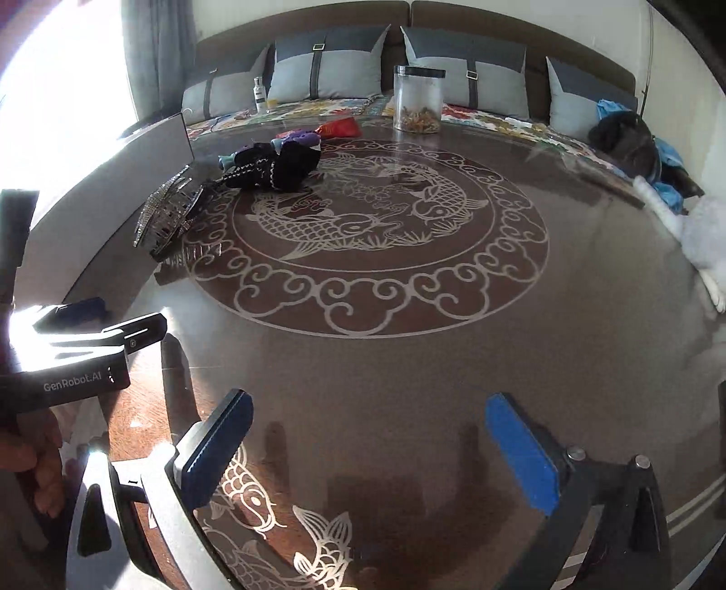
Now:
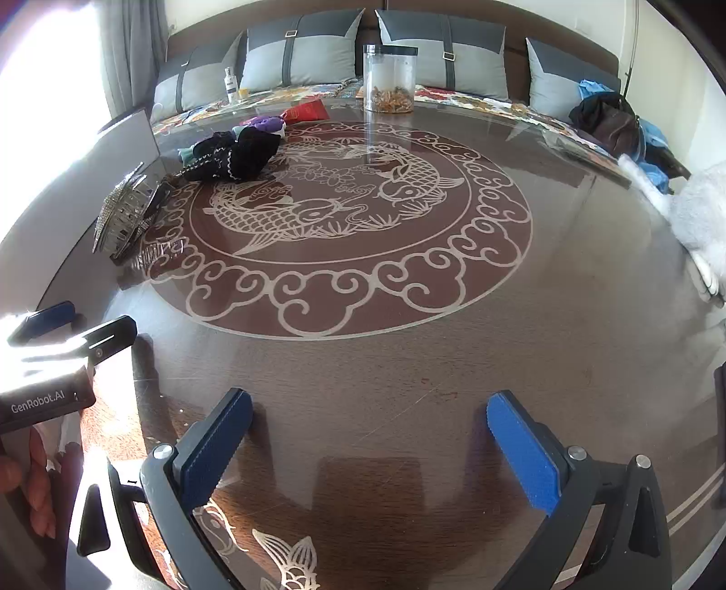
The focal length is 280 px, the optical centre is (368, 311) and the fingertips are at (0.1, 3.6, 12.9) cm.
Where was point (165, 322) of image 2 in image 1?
[209, 318]
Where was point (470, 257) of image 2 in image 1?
[494, 272]
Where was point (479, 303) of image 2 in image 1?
[501, 313]
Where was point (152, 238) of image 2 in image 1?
[194, 238]
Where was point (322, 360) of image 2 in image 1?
[365, 355]
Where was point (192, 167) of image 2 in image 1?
[234, 174]
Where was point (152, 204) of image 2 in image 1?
[195, 207]
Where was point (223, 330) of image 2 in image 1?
[272, 326]
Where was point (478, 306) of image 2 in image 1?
[499, 315]
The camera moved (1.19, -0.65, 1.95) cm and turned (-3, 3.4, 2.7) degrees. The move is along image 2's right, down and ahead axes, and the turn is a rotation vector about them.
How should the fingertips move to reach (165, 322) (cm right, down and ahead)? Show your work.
Same point in image 1: (209, 318)
Lens distortion: too large to triangulate
Estimated depth ≈ 13.7 cm
Right of the camera ≈ -12.3 cm
Down from the camera ≈ 0.7 cm
From the fingertips = (right, down, depth) - fingertips = (-12.3, 0.7, 13.7) - (0.1, 3.6, 12.9) = (-12.4, -2.9, 0.8) cm
Between the fingers? no
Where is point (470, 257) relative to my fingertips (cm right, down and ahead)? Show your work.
Same point in image 1: (494, 272)
Lens distortion: small
Corrected for the turn = (494, 272) rotated by (3, -3.4, -2.7) degrees = (473, 253)
Shift in y = 253 - 257 = -4 px, too small to triangulate
Estimated depth ≈ 16.5 cm
Right of the camera ≈ 6.4 cm
Down from the camera ≈ -3.4 cm
From the fingertips = (right, down, depth) - fingertips = (6.4, -3.4, 16.5) - (0.1, 3.6, 12.9) = (6.3, -7.0, 3.6) cm
Between the fingers? no
